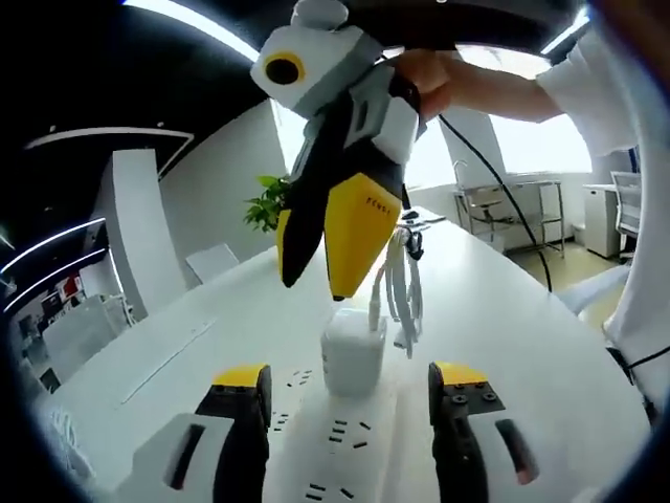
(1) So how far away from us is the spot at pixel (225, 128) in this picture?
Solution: 215.2 centimetres
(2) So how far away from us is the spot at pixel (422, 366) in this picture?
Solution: 16.7 centimetres
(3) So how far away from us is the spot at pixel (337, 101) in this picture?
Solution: 12.4 centimetres
